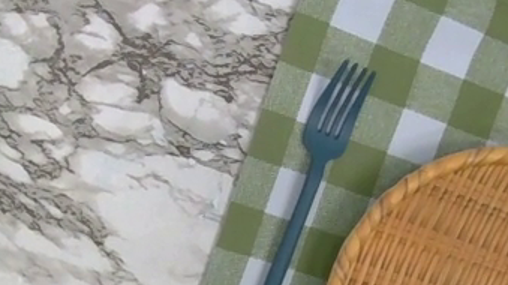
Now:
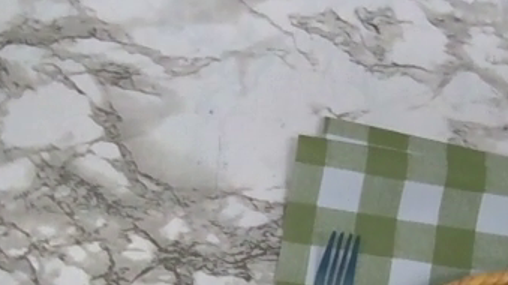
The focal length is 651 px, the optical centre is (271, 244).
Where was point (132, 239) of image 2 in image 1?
[91, 19]
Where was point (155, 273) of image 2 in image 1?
[114, 70]
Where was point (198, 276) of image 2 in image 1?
[168, 85]
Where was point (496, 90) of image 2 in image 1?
out of view
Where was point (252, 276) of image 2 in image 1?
[234, 98]
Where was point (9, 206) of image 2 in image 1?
out of view
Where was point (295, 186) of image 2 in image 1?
out of view
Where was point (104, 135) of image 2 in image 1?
out of view
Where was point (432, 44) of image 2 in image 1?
out of view
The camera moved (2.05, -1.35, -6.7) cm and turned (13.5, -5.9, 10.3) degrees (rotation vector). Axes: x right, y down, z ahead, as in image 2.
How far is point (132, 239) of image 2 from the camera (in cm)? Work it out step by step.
Match in image 1: (91, 19)
Lens distortion: small
With the camera's turn undone = (91, 19) rotated by (-13.5, 5.9, -10.3) degrees = (146, 210)
Parallax in y = 210 - 239 = -29 px
Pixels from centre = 210 - 244 = -34 px
Depth = (focal length · move down - pixels from centre · move ahead) / parallax = (651 · (-1.35) - (-34) · (-6.7)) / (-29) = (-878.85 - 227.8) / (-29) = -1106.65 / (-29) = 38.2 cm
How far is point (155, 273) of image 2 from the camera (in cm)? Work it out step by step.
Match in image 1: (114, 70)
Lens distortion: small
With the camera's turn undone = (114, 70) rotated by (-13.5, 5.9, -10.3) degrees = (173, 252)
Parallax in y = 252 - 273 = -21 px
Pixels from centre = 252 - 244 = 8 px
Depth = (focal length · move down - pixels from centre · move ahead) / parallax = (651 · (-1.35) - 8 · (-6.7)) / (-21) = (-878.85 - (-53.6)) / (-21) = -825.25 / (-21) = 39.3 cm
